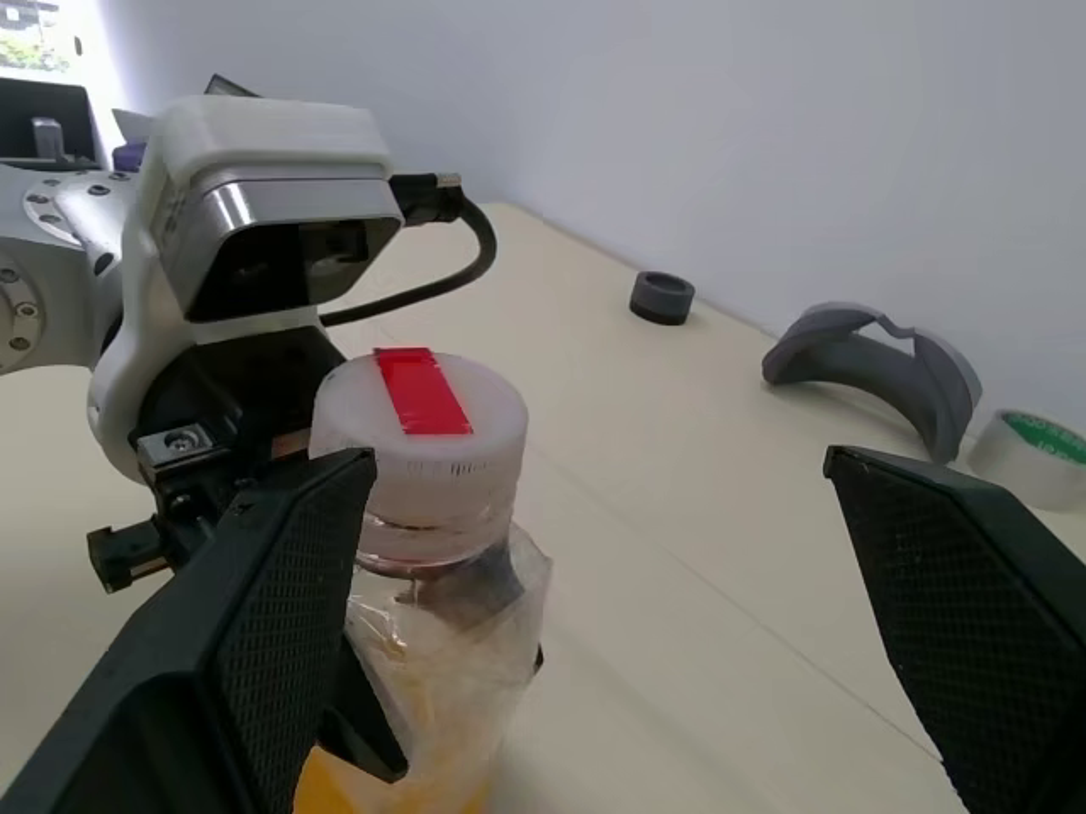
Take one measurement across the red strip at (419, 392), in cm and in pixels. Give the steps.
Physical size ≈ 1.3 cm
Endpoints: (393, 403), (449, 381)
Apparent size = √((449 − 393)² + (403 − 381)²) = 60 px
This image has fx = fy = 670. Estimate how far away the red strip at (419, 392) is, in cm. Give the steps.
Distance from the camera = focal length × physical size / apparent size = 670 × 1.3 / 60 = 14.5 cm
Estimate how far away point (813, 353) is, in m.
0.595
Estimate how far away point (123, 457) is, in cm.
16.9
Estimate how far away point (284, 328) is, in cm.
17.8
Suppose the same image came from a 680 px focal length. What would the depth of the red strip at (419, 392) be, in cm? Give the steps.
Distance from the camera = focal length × physical size / apparent size = 680 × 1.3 / 60 = 14.7 cm
